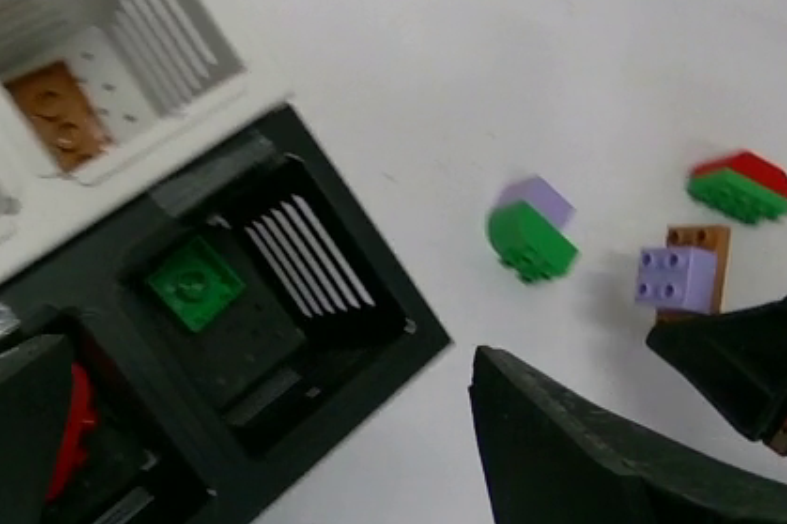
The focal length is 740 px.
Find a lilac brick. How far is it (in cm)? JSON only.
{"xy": [675, 278], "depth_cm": 38.2}
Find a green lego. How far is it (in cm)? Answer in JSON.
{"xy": [194, 282], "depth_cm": 32.9}
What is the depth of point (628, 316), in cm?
47.0
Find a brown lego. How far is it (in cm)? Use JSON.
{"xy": [47, 94], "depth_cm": 32.5}
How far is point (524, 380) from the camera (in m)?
0.118
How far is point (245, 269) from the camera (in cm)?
35.3
